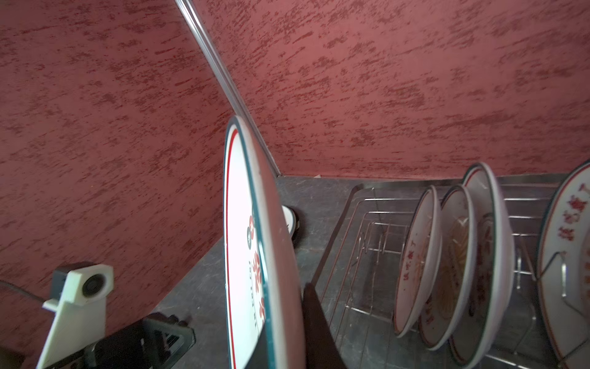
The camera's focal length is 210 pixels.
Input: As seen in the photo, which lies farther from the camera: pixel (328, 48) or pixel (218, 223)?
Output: Pixel (218, 223)
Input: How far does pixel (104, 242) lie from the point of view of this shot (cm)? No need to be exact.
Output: 54 cm
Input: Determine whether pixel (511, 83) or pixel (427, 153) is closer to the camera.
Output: Pixel (511, 83)
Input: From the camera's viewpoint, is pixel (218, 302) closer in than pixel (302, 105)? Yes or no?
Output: Yes
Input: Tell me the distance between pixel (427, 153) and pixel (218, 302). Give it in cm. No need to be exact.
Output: 59 cm
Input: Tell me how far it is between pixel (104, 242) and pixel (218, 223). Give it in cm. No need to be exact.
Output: 31 cm
